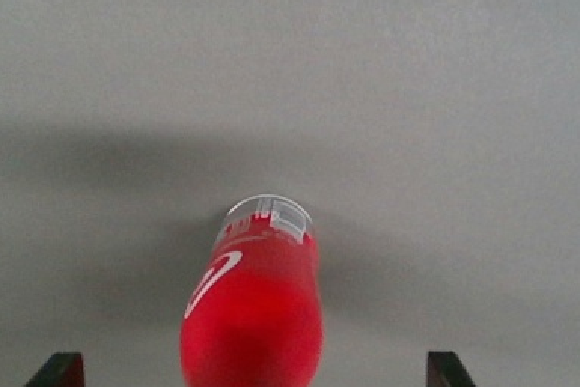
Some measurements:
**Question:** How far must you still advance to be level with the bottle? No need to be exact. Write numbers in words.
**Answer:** One centimetre.

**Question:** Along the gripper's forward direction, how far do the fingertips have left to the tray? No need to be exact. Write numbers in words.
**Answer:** No tray in view.

